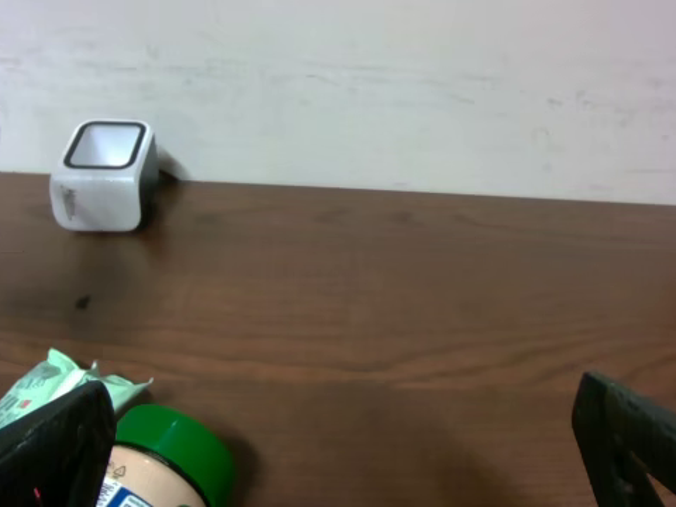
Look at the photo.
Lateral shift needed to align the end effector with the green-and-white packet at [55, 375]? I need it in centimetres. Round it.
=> 17 centimetres left.
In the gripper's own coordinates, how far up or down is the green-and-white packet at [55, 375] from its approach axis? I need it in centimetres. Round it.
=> It's 11 centimetres down.
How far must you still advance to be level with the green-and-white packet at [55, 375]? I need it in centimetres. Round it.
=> 14 centimetres from the fingertips.
